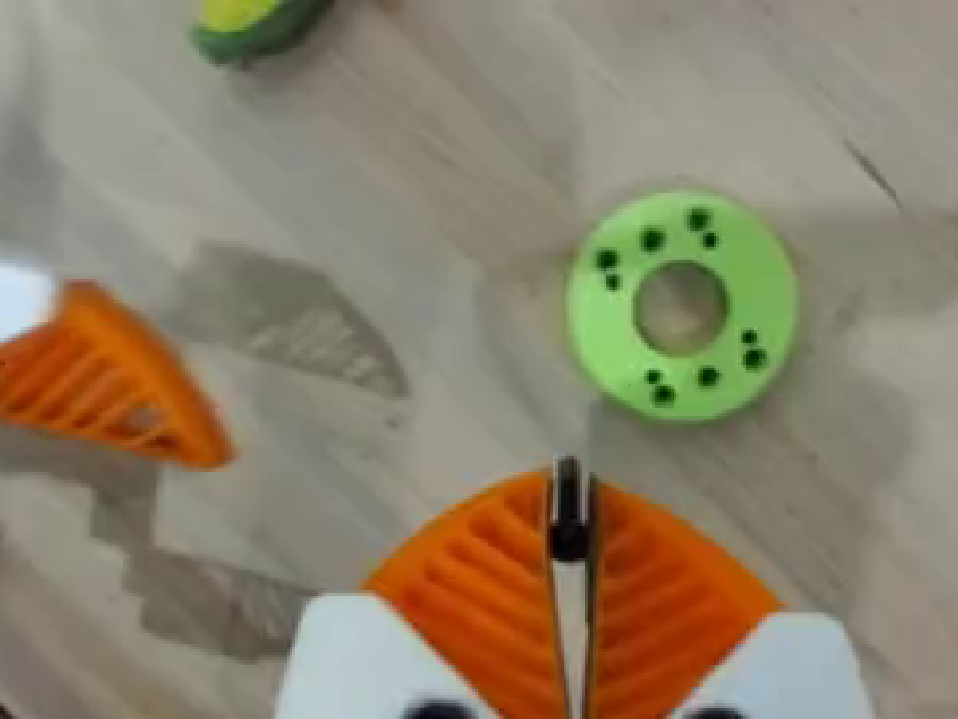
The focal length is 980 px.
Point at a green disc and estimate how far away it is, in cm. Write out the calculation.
Pixel: (677, 226)
Edge pixels: (567, 305), (795, 305)
Size in the image = 795 - 567 = 228 px
Real size ≈ 8.8 cm
Depth = focal length × real size / size in the image = 980 × 8.8 / 228 = 37.8 cm
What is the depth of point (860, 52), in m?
0.373
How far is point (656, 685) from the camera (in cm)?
13.3
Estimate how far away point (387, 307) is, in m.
0.410
